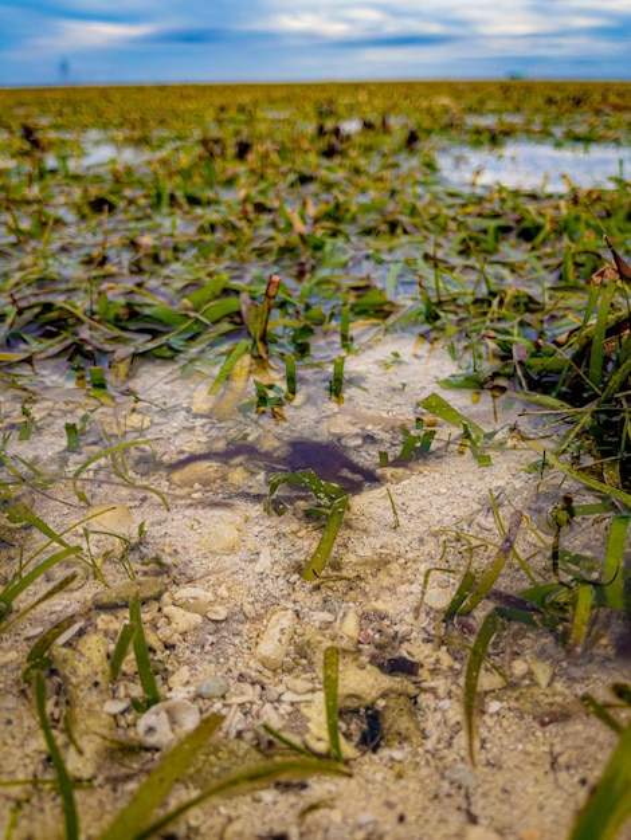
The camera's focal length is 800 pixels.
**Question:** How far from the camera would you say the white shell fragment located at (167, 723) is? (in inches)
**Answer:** Its depth is about 11.8 inches.

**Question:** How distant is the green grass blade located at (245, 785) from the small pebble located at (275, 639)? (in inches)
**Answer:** I get 2.9 inches.

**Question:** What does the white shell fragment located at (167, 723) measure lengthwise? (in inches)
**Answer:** Looks like 1.0 inches.

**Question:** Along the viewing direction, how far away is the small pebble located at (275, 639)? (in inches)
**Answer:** That's 13.2 inches.

